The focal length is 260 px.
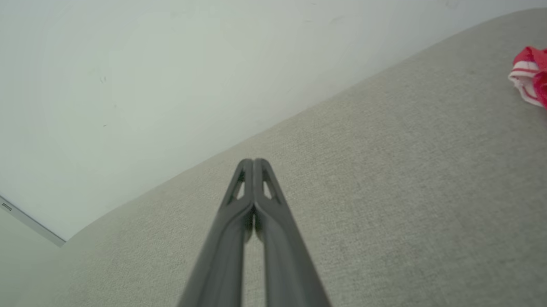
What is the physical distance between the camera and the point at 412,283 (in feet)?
0.55

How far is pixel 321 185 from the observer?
10.56 inches

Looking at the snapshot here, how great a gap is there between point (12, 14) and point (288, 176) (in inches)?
30.10

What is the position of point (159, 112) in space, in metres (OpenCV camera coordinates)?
(-0.306, -0.110, 0.656)

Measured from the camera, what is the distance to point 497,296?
0.468 feet

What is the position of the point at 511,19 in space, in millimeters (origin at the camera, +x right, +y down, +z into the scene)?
(320, -180, 348)

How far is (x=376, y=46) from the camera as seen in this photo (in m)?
0.58

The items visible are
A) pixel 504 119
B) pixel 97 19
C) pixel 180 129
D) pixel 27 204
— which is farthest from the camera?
pixel 27 204

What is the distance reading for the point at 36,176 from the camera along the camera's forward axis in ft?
2.57

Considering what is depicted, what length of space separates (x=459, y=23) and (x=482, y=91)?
413mm

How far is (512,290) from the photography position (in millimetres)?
141

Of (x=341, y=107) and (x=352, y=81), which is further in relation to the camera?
(x=352, y=81)

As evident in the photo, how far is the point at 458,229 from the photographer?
176 millimetres

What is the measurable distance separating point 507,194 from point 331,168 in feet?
0.46

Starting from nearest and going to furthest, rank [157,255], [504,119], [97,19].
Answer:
[504,119] → [157,255] → [97,19]

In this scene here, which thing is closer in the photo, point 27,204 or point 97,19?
point 97,19

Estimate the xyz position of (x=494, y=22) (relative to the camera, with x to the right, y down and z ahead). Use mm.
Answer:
(314, -187, 370)

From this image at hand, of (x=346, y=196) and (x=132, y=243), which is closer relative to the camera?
(x=346, y=196)

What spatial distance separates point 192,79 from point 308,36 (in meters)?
0.29

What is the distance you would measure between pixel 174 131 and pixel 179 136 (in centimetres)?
1.8

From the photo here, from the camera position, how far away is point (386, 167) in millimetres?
246

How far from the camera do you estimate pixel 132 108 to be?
2.134 feet

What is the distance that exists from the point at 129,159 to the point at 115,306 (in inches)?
21.57
